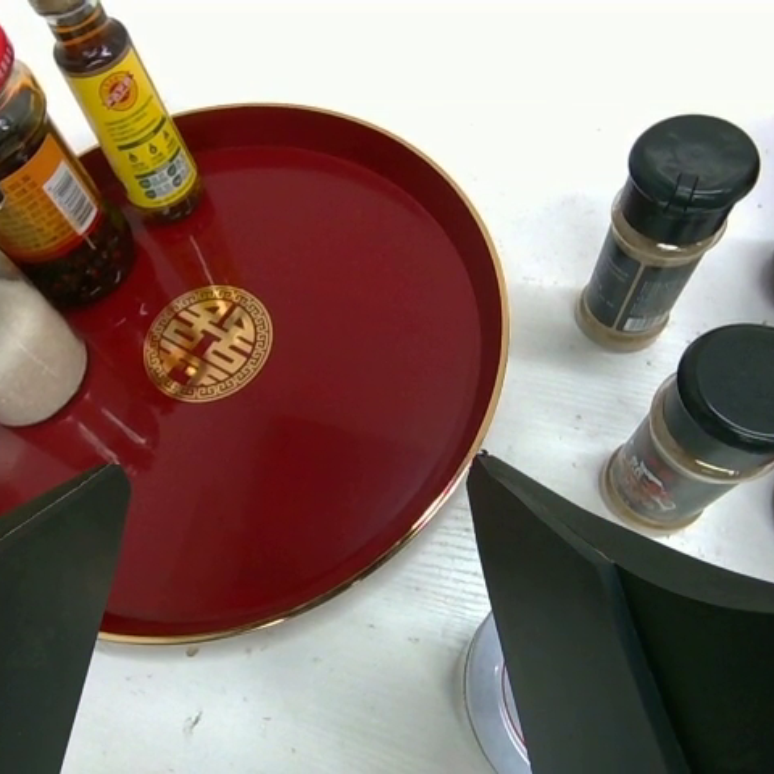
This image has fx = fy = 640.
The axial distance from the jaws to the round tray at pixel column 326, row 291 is 17.5 cm.
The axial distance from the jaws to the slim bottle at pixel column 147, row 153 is 22.6 cm.
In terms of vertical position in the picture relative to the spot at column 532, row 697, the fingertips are further up.
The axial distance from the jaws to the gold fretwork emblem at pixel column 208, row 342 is 15.3 cm.
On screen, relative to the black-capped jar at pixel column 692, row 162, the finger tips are lower.
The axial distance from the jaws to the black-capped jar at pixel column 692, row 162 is 11.5 cm.
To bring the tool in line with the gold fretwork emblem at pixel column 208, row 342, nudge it left.
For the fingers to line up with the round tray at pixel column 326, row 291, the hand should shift 1.1 cm right.
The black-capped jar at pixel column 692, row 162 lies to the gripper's right.
